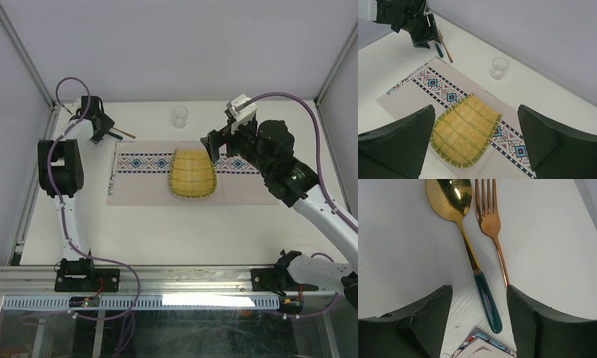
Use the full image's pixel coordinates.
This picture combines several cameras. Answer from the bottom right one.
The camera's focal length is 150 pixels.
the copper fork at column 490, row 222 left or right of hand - right
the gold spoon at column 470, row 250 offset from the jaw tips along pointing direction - 28 mm
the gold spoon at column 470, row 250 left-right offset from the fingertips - 8 mm left
